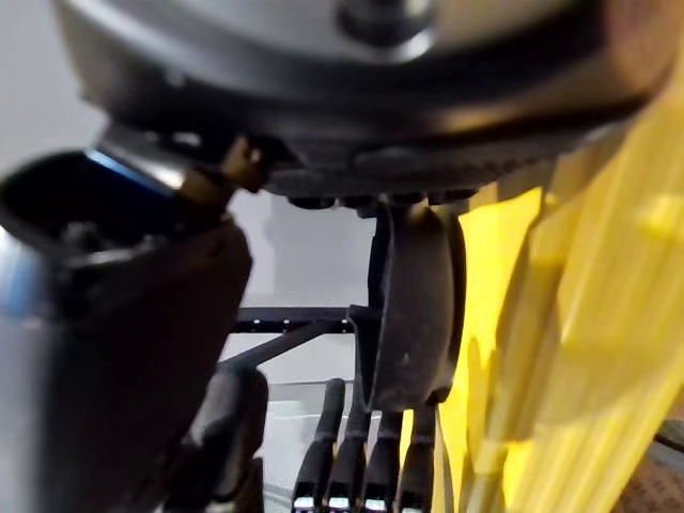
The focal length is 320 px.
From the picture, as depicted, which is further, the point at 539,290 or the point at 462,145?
the point at 539,290

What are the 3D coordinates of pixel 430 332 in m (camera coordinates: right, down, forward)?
(0.032, 0.027, 0.131)

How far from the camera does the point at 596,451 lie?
9.7 centimetres

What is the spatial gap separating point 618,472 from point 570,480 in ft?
0.047

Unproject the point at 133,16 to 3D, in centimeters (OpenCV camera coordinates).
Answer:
(-3.0, -3.5, 4.4)

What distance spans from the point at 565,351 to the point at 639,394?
19 millimetres

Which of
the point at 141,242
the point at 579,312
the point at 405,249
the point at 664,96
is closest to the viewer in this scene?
the point at 141,242

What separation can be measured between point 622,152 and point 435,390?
11.7 centimetres

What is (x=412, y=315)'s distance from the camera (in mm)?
126

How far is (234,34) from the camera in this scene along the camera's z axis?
0.045 meters

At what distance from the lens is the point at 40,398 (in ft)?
0.140

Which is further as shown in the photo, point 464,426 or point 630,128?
point 464,426

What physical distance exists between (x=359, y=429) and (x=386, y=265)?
3.92 inches

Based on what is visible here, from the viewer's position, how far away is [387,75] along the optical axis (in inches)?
1.85

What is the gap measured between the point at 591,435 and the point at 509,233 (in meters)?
0.069

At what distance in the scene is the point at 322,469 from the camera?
16.8 centimetres

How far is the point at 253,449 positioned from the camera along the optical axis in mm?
111

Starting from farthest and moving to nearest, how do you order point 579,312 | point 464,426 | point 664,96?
point 464,426, point 579,312, point 664,96

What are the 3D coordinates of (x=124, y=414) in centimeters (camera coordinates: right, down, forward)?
(-3.7, 2.4, 5.3)

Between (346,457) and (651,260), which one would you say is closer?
(651,260)

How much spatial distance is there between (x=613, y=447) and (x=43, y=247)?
5.37 inches

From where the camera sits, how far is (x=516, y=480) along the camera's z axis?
12.0cm

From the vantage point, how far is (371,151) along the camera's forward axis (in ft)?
0.181
